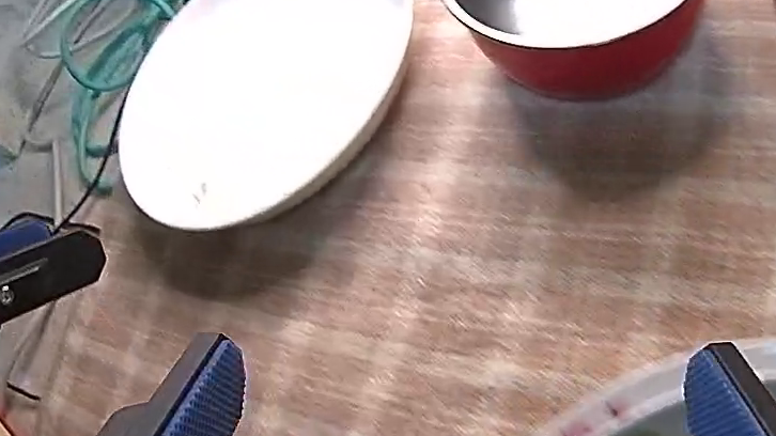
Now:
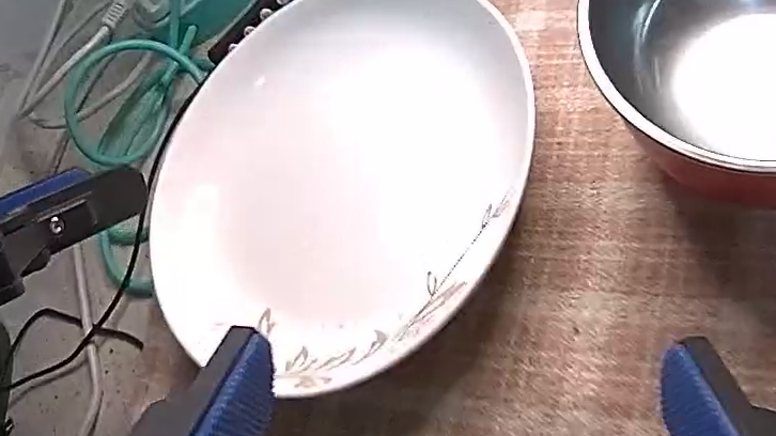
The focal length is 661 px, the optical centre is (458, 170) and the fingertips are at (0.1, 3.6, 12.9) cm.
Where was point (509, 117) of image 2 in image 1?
[391, 37]
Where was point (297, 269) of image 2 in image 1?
[226, 154]
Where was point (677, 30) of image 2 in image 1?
out of view
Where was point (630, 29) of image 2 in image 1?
out of view
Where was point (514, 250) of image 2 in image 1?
[388, 133]
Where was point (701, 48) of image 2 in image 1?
out of view
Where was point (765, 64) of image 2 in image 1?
out of view
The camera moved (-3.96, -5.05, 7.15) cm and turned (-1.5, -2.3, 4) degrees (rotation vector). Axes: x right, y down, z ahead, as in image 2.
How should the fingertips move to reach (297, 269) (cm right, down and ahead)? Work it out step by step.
Same point in image 1: (226, 154)
Lens distortion: small
Without the rotation = (226, 154) rotated by (1.5, 2.3, -4) degrees = (254, 152)
Disparity in y = 152 - 269 = -117 px
Pixels from centre = 152 - 170 = -18 px
Depth = (focal length * move down - pixels from centre * move ahead) / disparity = (661 * (-5.05) - (-18) * 7.15) / (-117) = (-3338.05 - (-128.7)) / (-117) = -3209.35 / (-117) = 27.4 cm
Right of the camera ~ -6.9 cm
Down from the camera ~ 4.3 cm
From the fingertips = (right, down, depth) - fingertips = (-6.9, 4.3, 27.4) - (0.1, 3.6, 12.9) = (-7.0, 0.7, 14.5) cm
Would the fingertips close on that exact spot? no
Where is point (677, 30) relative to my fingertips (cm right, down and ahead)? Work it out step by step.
Same point in image 1: out of view, so can't triangulate
Depth ~ 21.0 cm
Right of the camera ~ 7.3 cm
Down from the camera ~ -4.7 cm
From the fingertips = (right, down, depth) - fingertips = (7.3, -4.7, 21.0) - (0.1, 3.6, 12.9) = (7.2, -8.3, 8.1) cm
Would the fingertips close on that exact spot? no
